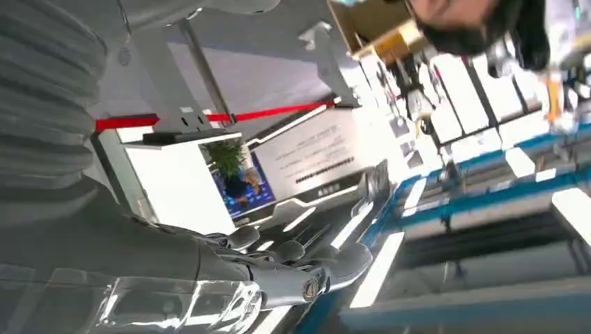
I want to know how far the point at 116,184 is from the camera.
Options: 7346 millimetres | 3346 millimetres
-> 3346 millimetres
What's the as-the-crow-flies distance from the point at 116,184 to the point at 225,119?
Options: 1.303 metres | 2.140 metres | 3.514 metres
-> 2.140 metres
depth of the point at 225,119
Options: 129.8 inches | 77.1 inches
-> 77.1 inches
